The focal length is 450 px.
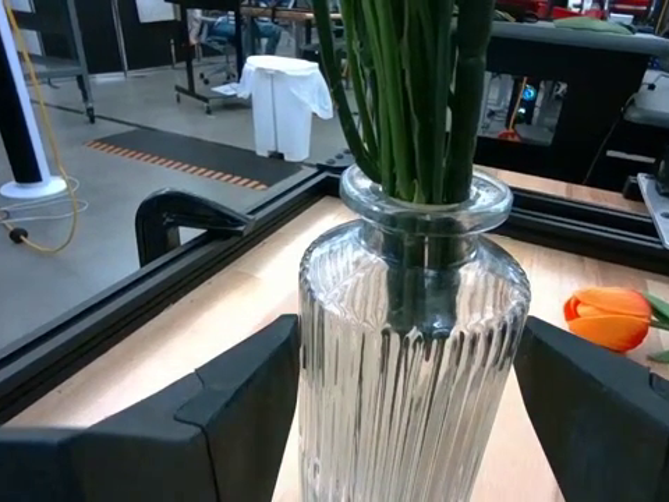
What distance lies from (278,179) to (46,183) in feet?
3.930

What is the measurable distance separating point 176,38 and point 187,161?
2925 millimetres

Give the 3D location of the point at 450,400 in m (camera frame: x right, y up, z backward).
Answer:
(0.025, -0.032, -0.095)

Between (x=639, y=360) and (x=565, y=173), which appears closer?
(x=639, y=360)

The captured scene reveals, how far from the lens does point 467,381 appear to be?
93mm

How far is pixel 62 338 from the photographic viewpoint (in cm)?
21.8

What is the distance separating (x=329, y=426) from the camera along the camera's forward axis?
10.6 centimetres

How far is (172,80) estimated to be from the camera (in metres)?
5.008

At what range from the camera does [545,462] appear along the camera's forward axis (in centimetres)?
18.4

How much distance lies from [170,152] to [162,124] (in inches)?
26.01

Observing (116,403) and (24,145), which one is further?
(24,145)

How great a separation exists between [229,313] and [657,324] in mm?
247

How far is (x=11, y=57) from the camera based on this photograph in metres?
2.142

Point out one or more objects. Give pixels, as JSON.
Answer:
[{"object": "ribbed clear glass vase", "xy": [413, 335]}]

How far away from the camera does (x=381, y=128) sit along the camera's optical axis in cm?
8.3

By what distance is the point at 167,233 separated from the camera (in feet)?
1.046

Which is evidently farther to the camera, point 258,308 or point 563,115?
point 563,115

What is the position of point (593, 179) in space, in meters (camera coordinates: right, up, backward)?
(0.372, 0.103, -0.621)
